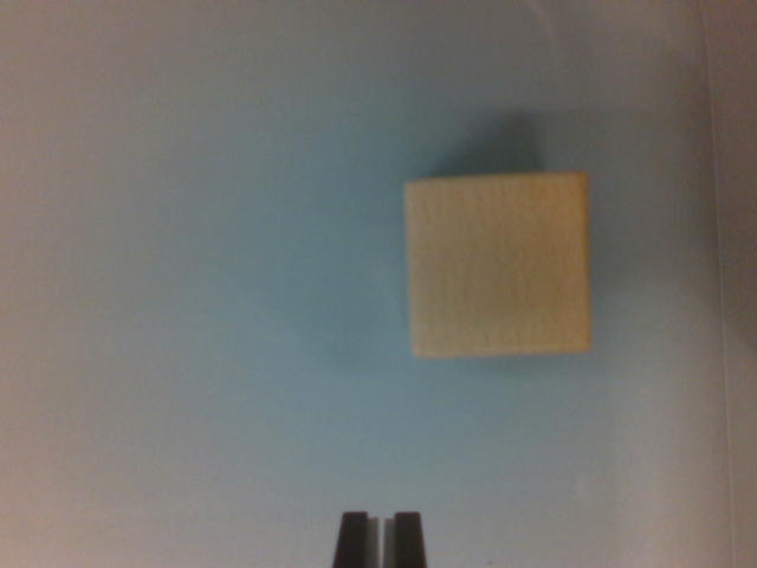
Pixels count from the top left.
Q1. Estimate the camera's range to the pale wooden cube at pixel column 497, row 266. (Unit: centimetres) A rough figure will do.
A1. About 18 centimetres

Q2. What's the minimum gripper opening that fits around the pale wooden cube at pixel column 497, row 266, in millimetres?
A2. About 44 millimetres

